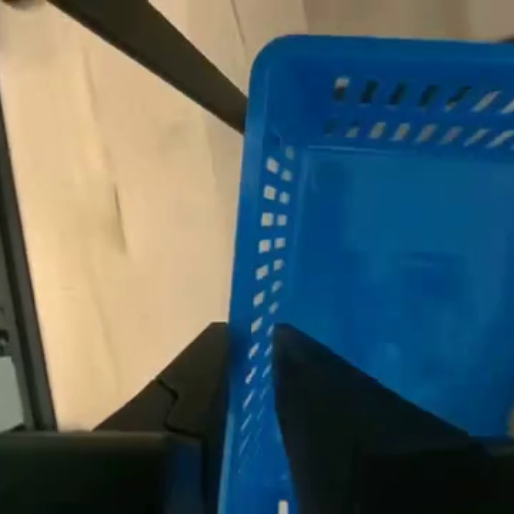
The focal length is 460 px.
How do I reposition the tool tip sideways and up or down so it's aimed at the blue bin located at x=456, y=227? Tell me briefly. 6.5 cm to the right and 1.5 cm up, roughly.
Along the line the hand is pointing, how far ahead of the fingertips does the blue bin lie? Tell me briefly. Estimated 4.2 cm.
